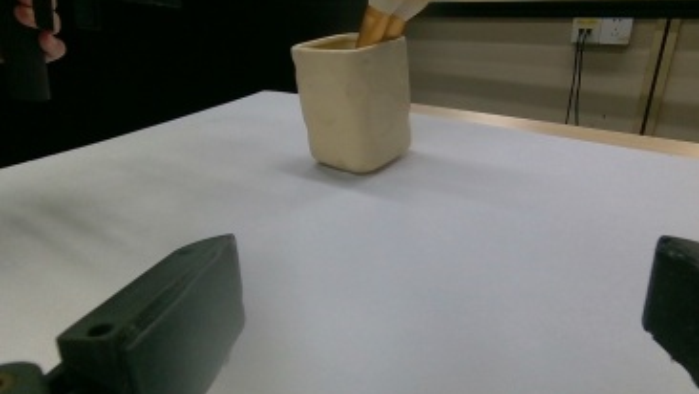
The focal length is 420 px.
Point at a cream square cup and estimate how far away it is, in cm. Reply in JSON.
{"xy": [352, 81], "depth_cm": 33.0}
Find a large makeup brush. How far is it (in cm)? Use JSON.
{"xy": [379, 25], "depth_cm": 34.7}
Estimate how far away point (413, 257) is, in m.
0.27
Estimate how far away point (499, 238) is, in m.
0.28
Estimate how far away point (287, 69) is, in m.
1.30
